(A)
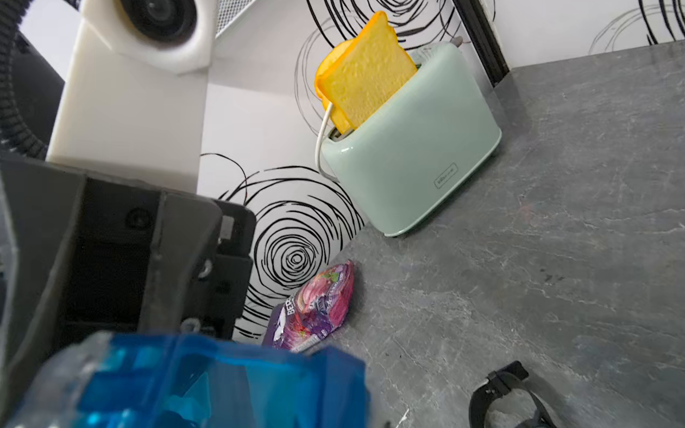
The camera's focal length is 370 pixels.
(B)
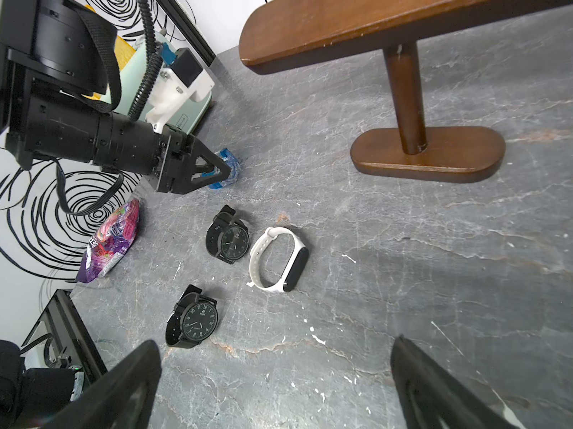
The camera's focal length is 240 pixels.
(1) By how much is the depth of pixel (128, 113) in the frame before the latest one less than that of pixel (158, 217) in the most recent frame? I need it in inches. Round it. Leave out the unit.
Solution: 13
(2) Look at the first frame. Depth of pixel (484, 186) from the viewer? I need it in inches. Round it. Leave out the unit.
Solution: 20
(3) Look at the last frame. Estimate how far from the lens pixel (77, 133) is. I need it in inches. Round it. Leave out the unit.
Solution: 8
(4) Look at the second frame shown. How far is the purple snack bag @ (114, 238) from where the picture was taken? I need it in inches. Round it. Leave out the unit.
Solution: 18
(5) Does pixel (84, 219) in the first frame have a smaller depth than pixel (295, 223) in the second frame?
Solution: Yes
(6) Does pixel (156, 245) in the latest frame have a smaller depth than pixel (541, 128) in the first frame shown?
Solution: Yes
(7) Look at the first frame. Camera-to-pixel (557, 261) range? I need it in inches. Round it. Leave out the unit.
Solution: 13
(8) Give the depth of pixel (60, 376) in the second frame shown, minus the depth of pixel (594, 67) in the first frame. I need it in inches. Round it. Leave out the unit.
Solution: -8
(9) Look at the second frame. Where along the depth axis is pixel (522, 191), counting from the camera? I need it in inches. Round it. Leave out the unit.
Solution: 7
